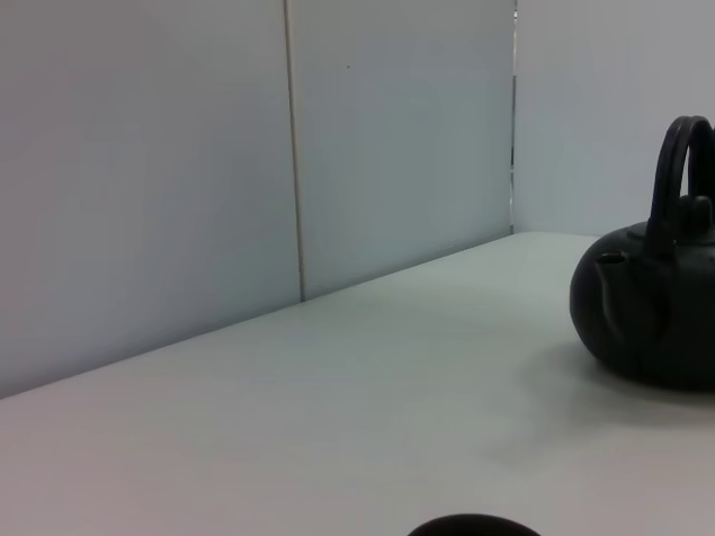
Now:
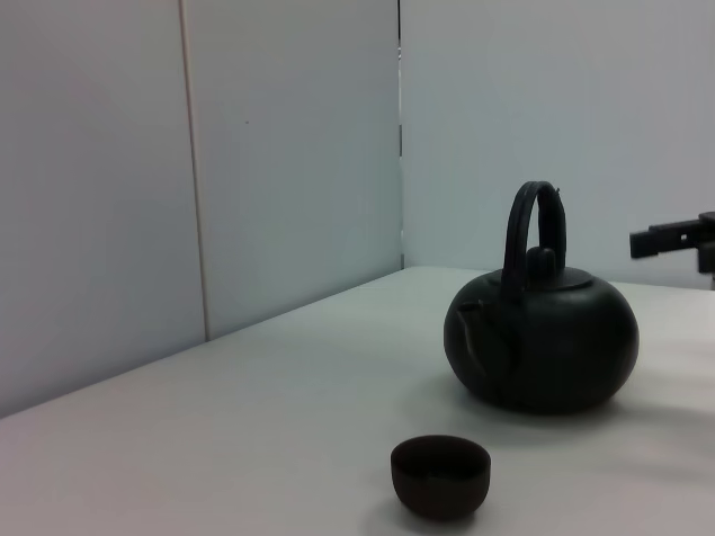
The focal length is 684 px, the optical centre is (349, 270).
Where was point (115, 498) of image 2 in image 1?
[203, 457]
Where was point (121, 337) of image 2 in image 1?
[215, 292]
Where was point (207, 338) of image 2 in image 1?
[302, 298]
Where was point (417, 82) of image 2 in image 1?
[534, 28]
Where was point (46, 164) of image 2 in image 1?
[140, 107]
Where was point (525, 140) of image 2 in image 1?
[659, 89]
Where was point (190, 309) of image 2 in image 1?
[287, 267]
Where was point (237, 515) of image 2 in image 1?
[333, 484]
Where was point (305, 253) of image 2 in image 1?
[407, 214]
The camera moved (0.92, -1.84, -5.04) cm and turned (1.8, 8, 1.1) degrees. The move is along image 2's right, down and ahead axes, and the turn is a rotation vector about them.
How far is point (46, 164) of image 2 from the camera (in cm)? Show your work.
Match in image 1: (140, 107)
Lens distortion: small
Corrected for the turn = (140, 107) rotated by (-1.8, -8, -1.1) degrees = (29, 126)
Parallax in y = 126 - 164 = -38 px
Pixels from centre = 126 - 270 = -144 px
Depth = (focal length × move down - pixels from centre × move ahead) / parallax = (684 × (-1.84) - (-144) × (-5.04)) / (-38) = (-1258.56 - 725.76) / (-38) = -1984.32 / (-38) = 52.2 cm
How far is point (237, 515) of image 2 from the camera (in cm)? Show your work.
Match in image 1: (333, 484)
Lens distortion: small
Corrected for the turn = (333, 484) rotated by (-1.8, -8, -1.1) degrees = (240, 512)
Parallax in x = 240 - 237 = 3 px, too small to triangulate
Depth ≈ 36.6 cm
